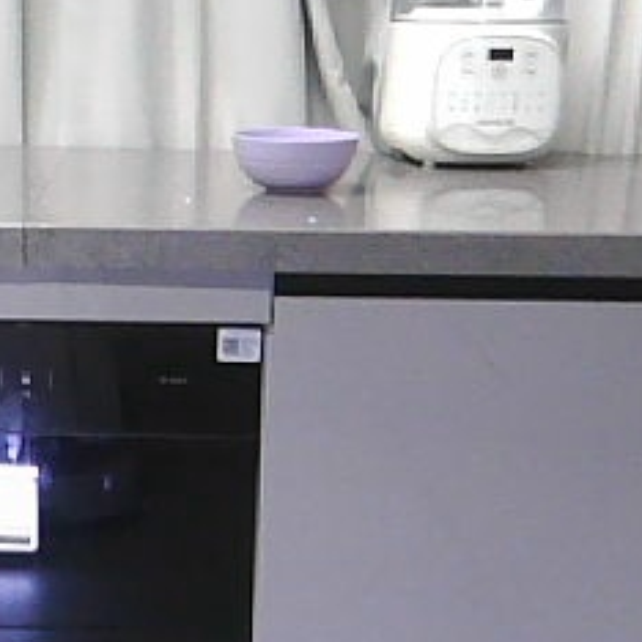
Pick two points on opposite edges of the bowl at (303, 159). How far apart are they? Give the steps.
True size ~ 11.1 cm
Edge pixels: (240, 159), (349, 159)
Apparent size = 349 - 240 = 109 px
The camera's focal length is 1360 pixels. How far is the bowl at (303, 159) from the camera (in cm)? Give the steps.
Distance from the camera = focal length * true size / apparent size = 1360 * 11.1 / 109 = 138.5 cm
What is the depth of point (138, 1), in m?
1.75
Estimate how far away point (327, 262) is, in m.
1.22
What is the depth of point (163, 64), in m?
1.79
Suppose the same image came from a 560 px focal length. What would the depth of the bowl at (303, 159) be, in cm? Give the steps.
Distance from the camera = focal length * true size / apparent size = 560 * 11.1 / 109 = 57.0 cm
